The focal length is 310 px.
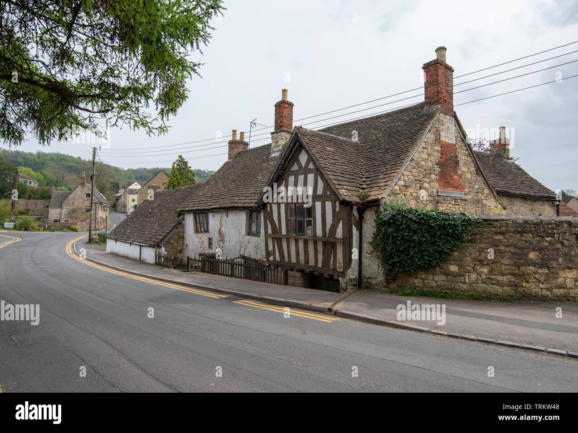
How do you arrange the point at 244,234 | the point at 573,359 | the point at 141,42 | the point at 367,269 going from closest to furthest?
the point at 573,359
the point at 141,42
the point at 367,269
the point at 244,234

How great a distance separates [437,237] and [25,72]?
12.0m

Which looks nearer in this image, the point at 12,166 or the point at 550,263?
the point at 550,263

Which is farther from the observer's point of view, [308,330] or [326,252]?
[326,252]

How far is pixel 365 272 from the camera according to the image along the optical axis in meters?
10.6

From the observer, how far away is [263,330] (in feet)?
22.4

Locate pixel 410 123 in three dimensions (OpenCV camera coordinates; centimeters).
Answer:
(515, -396, 1322)

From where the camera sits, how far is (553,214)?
20.4m

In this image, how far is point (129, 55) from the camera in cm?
816

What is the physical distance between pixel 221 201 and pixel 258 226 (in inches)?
142

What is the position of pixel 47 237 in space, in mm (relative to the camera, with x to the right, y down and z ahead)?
(-31857, 2725, 40674)

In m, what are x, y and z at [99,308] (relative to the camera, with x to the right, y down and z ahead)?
(-5.34, 2.59, 8.67)

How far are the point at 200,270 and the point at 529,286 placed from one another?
45.7 ft

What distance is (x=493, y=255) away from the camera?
28.4ft

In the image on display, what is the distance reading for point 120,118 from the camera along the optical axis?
32.2 ft

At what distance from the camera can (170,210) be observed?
75.4ft

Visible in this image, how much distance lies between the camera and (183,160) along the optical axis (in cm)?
3940

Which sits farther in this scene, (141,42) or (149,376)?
(141,42)

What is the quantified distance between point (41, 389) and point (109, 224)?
218 feet

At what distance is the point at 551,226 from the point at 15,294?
16.5 metres

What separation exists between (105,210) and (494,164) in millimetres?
64863
